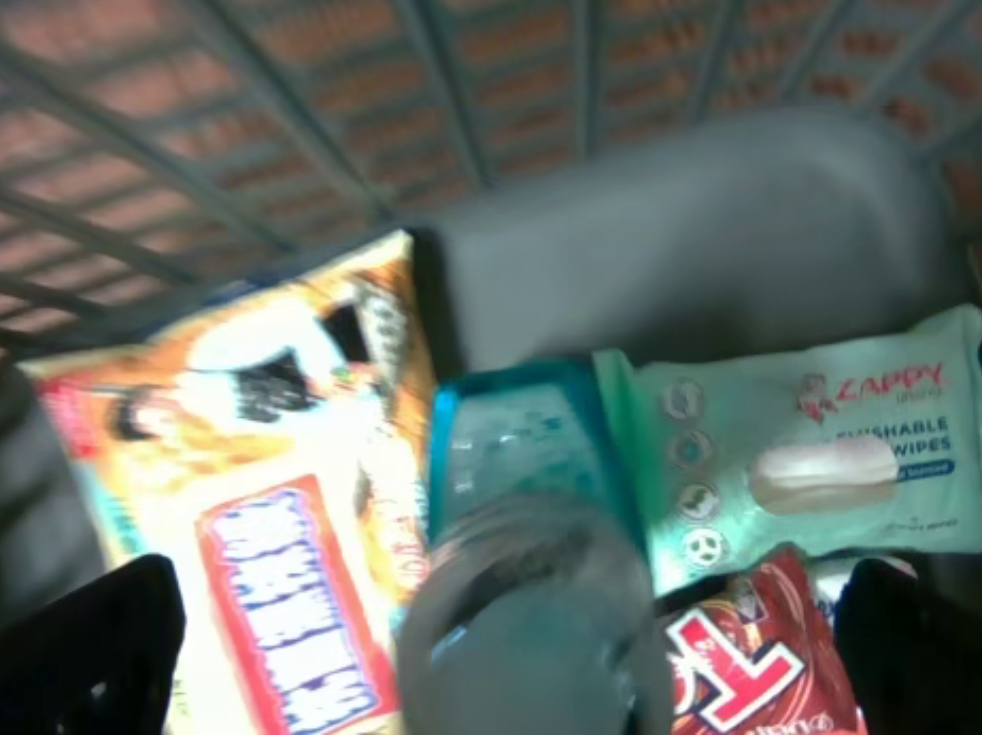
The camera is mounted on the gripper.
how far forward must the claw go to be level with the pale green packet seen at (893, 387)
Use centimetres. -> 11.2
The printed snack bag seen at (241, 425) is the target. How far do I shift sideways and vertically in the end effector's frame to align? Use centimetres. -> left: 8.0 and down: 4.1
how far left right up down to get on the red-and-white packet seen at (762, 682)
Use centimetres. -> right: 7.6 and down: 10.2
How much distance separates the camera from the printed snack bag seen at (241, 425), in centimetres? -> 21.2
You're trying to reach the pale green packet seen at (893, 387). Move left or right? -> right
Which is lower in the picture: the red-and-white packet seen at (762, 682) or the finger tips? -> the red-and-white packet seen at (762, 682)
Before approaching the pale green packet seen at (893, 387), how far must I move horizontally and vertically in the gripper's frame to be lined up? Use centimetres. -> right: 11.8 and down: 2.9
